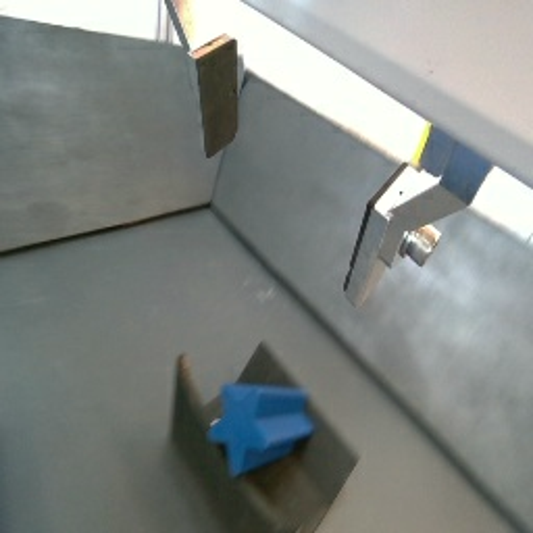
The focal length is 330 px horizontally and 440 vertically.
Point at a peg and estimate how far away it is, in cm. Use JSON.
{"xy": [261, 423], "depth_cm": 21.0}
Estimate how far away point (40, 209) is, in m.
0.39
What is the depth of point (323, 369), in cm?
38.0
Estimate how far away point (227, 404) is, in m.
0.21
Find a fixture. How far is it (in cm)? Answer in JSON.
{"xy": [296, 492], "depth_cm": 26.9}
